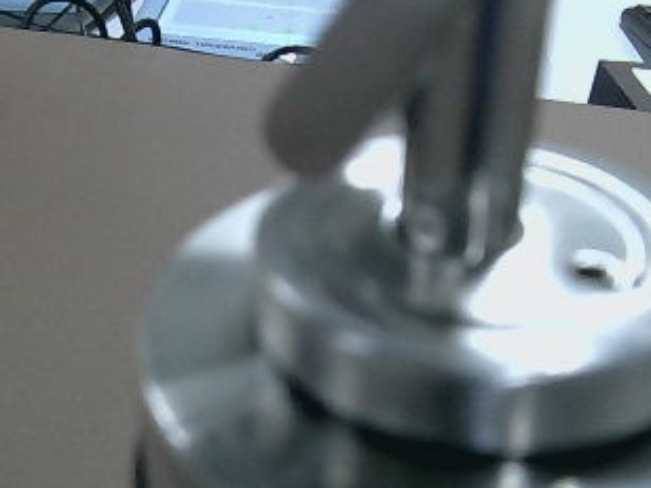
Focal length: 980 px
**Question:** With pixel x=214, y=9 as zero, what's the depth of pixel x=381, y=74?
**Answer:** Around -65.1 cm.

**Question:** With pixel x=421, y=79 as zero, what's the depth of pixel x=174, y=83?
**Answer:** Around 34.0 cm.

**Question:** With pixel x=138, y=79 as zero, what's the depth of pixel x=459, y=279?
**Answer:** Around -32.7 cm.

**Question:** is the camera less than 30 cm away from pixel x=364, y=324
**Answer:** Yes.

